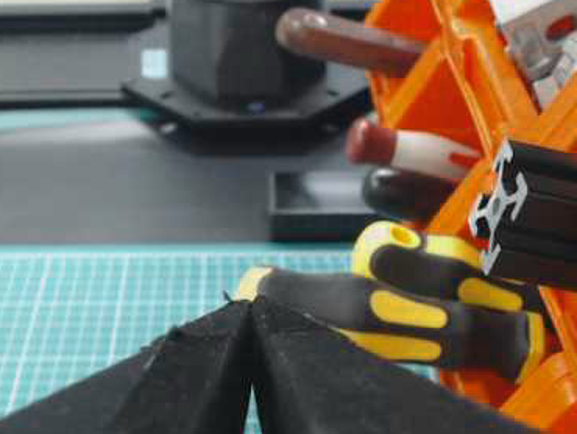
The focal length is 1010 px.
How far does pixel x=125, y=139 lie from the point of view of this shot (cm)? ~73.5cm
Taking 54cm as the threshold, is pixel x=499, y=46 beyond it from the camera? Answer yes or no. No
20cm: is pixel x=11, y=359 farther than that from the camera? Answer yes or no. Yes
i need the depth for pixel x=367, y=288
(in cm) ~29.7cm
